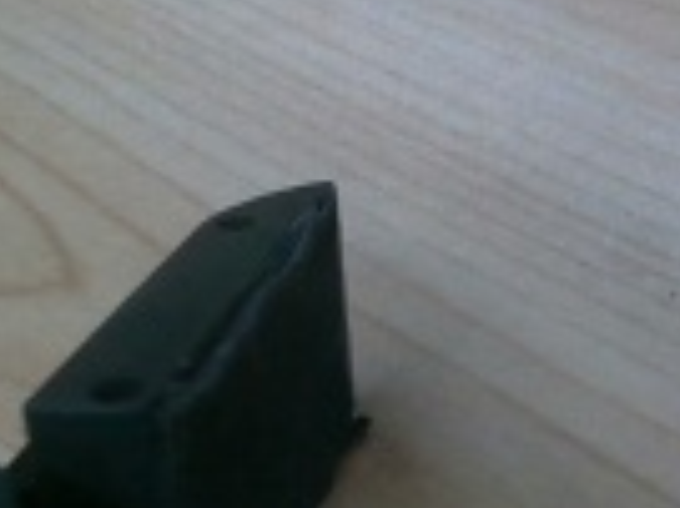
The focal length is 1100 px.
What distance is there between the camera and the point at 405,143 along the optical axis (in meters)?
0.122

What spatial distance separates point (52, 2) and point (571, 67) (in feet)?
0.206

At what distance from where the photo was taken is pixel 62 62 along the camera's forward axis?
0.137 metres

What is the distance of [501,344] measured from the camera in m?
0.109

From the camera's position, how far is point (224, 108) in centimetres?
13.0

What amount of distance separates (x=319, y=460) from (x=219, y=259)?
2.0 cm

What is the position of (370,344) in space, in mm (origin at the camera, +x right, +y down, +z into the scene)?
(4, 9, 113)

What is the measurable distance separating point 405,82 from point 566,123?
0.019 m

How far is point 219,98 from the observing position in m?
0.130

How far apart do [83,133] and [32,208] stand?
0.010 meters

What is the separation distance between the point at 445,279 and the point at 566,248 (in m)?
0.013

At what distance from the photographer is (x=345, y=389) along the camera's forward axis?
0.103 metres

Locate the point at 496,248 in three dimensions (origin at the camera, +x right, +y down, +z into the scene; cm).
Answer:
(1.6, 0.0, 11.4)

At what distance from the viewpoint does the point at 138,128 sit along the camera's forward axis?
0.428 ft

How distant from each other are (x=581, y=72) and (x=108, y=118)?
0.053m

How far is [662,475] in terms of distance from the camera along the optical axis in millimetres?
100

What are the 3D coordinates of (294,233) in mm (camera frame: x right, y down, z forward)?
(-3, -2, 84)

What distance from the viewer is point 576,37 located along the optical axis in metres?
0.124
